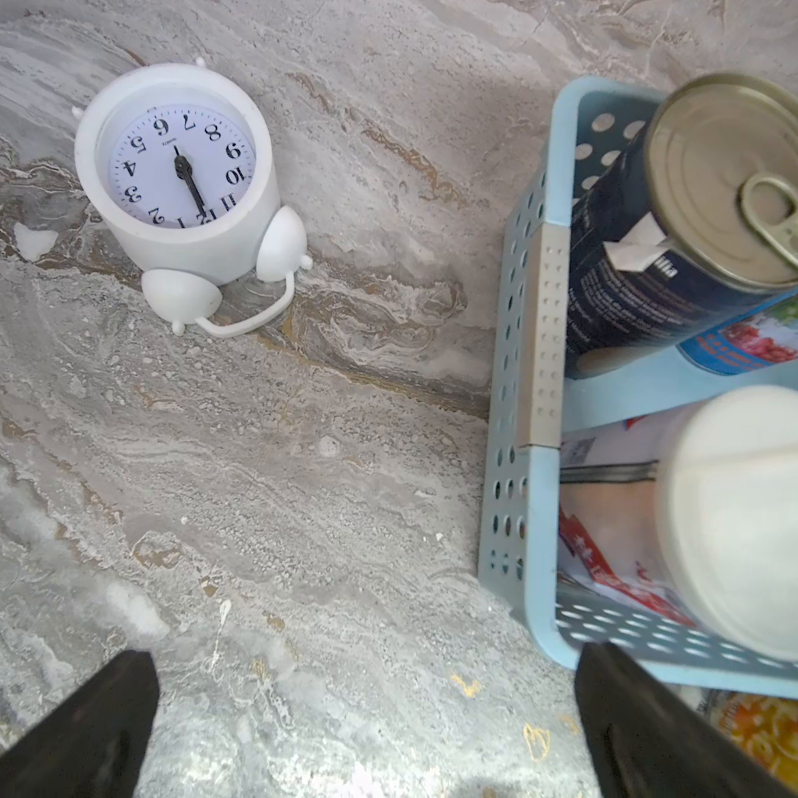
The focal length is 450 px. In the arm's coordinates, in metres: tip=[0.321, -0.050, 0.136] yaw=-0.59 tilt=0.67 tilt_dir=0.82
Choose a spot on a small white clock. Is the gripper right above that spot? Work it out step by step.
Small white clock: pixel (181, 179)
Where the gripper would land: (336, 571)
Gap right in the picture: about -0.076 m
Gap up in the picture: about 0.171 m
Picture right, in the arm's axes = (cos(yaw), sin(yaw)) = (cos(-0.59), sin(-0.59)) = (0.831, -0.556)
Picture up, in the arm's axes = (-sin(yaw), cos(yaw)) = (0.556, 0.831)
Move = gap right * picture right + gap up * picture up = -0.076 * (0.831, -0.556) + 0.171 * (0.556, 0.831) = (0.032, 0.184) m
Goal = tip + move = (0.321, -0.050) + (0.032, 0.184) = (0.353, 0.134) m
Length of the move = sqrt(0.032^2 + 0.184^2) = 0.187 m
Lined up (within 0.02 m)? 0.187 >= 0.02, so no
